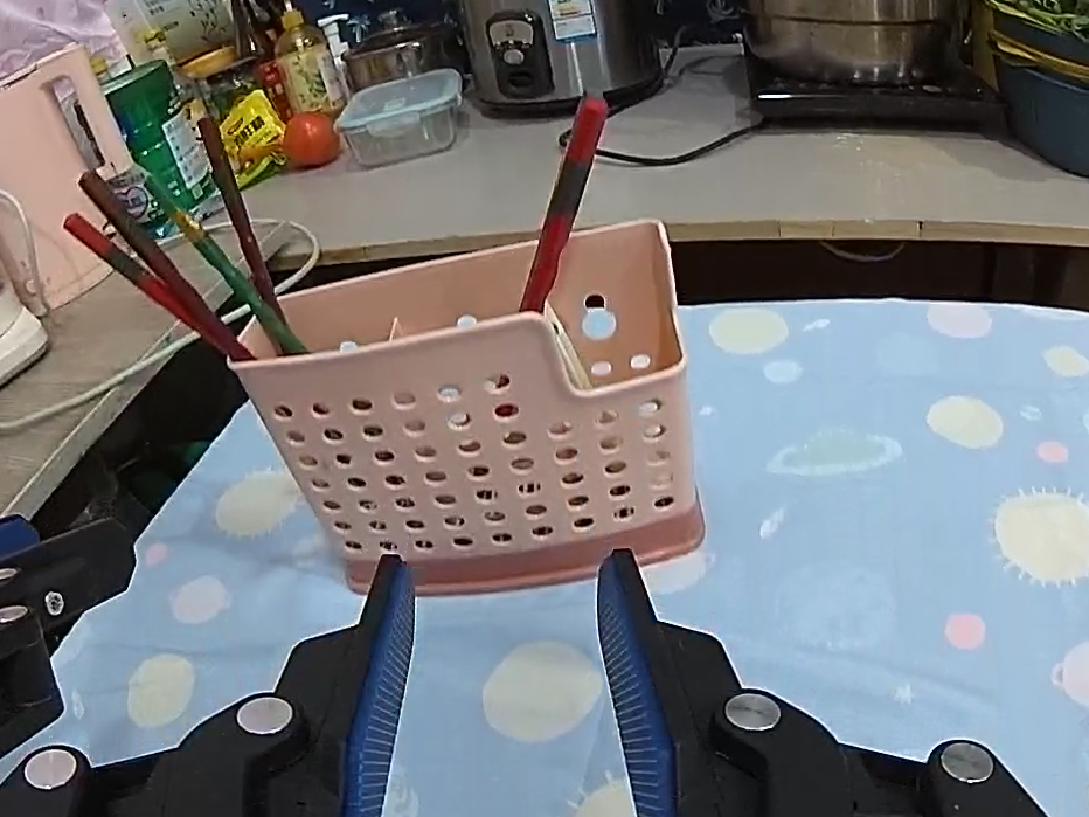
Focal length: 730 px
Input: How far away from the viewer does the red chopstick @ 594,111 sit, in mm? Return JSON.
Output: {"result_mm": 220}
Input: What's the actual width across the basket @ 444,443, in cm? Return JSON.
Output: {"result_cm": 17.9}
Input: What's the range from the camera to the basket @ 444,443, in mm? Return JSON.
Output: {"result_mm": 298}
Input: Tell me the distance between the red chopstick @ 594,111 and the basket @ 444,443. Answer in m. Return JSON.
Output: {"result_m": 0.146}
